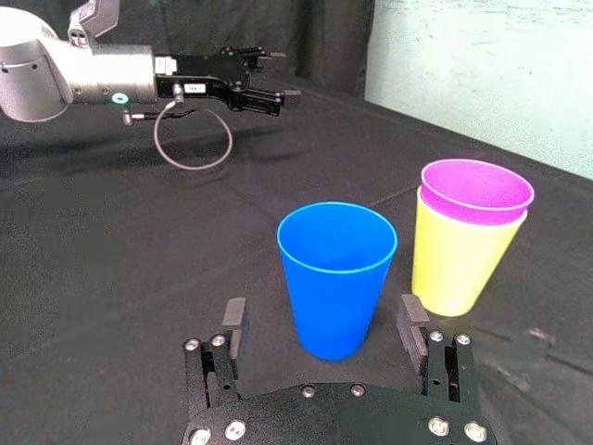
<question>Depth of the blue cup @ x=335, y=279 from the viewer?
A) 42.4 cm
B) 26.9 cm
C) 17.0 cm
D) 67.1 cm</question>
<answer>C)</answer>
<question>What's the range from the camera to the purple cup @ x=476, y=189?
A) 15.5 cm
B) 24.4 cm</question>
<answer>B)</answer>
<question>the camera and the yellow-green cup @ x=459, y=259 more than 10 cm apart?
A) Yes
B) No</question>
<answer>A)</answer>
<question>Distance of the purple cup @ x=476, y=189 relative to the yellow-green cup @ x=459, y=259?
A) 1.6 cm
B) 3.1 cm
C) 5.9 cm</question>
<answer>C)</answer>
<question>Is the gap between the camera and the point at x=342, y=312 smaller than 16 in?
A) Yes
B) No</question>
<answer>A)</answer>
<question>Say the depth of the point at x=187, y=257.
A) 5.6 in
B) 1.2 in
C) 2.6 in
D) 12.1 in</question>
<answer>D)</answer>
